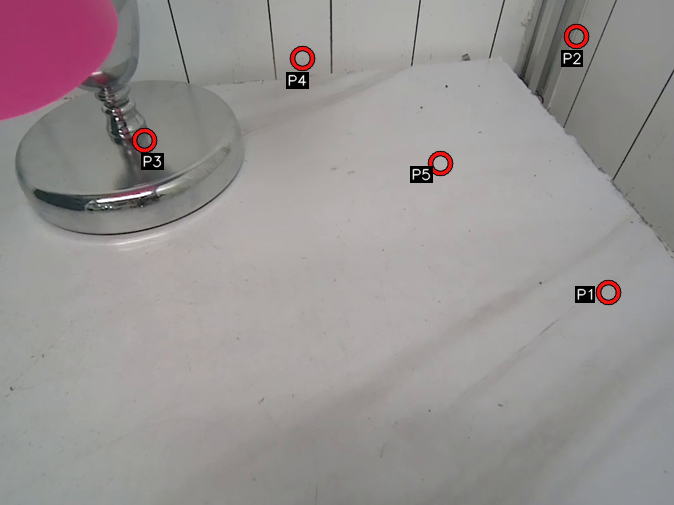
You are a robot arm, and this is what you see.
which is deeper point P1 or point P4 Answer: point P4
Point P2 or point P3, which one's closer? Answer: point P3
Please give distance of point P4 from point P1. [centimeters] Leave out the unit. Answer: 29.7
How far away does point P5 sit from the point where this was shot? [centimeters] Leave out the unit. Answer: 32.8
